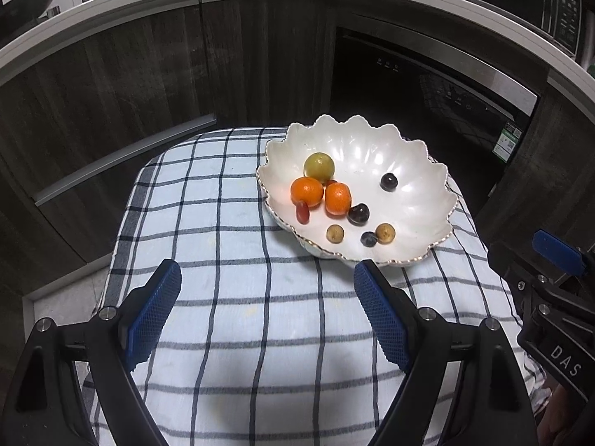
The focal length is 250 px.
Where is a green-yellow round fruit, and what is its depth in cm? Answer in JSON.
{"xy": [319, 166], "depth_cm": 36.7}
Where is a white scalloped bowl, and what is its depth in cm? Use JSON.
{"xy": [365, 151], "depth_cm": 41.5}
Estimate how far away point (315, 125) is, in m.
0.41
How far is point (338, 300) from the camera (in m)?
0.27
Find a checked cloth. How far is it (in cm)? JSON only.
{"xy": [266, 356], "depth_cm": 22.8}
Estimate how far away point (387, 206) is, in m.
0.36
